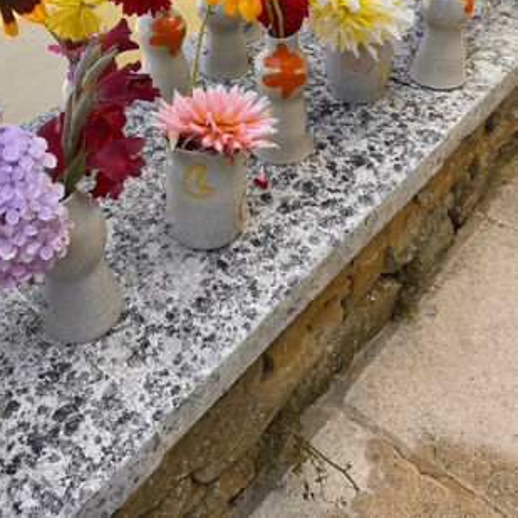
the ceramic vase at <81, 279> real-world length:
12.9 centimeters.
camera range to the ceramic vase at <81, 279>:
77.3 centimeters.
